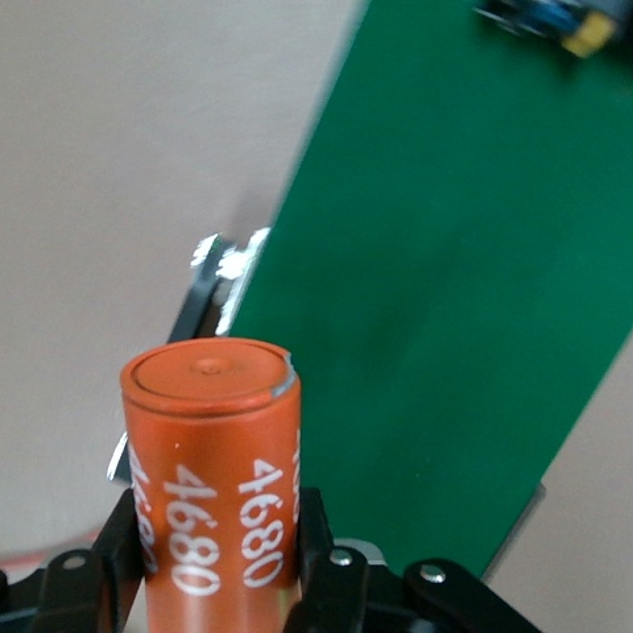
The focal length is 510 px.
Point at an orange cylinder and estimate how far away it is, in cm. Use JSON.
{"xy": [211, 462], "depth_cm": 11.5}
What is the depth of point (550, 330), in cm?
20.1
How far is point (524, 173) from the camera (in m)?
0.189
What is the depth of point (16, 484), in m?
0.323
